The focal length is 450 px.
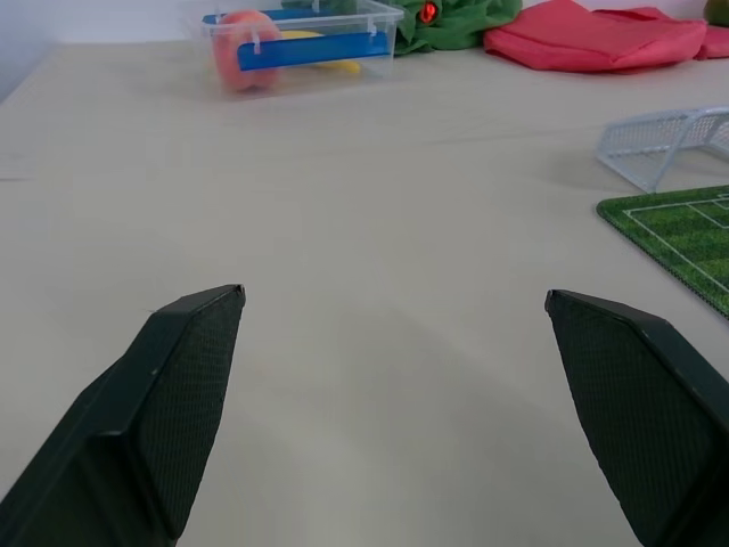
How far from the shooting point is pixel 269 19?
1.354 ft

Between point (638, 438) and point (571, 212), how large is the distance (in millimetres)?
232

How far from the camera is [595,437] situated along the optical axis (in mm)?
81

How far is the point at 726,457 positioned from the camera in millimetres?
55

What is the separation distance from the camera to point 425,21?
565 mm

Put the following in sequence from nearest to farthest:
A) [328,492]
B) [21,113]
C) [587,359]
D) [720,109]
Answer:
[587,359]
[328,492]
[720,109]
[21,113]

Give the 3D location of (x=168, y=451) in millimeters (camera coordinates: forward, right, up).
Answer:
(64, -28, -25)

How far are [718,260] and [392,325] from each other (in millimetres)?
184

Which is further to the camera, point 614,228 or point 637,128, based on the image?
point 637,128

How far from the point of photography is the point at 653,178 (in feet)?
0.94

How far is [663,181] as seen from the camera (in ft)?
1.00

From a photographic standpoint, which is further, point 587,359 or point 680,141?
point 680,141

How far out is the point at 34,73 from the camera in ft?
1.66

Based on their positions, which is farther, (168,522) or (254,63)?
(254,63)

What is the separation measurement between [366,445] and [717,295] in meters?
0.19

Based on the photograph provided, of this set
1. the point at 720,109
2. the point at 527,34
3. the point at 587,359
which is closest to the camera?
the point at 587,359

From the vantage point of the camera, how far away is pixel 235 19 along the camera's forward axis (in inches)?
16.87

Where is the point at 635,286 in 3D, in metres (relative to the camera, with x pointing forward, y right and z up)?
(0.220, 0.134, -0.006)

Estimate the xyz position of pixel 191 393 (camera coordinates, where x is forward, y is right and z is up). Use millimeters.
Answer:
(72, -28, -19)

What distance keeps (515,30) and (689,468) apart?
0.64 metres

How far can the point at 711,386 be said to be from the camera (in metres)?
0.06

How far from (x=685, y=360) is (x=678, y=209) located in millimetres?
262

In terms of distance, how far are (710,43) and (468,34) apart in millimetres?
298
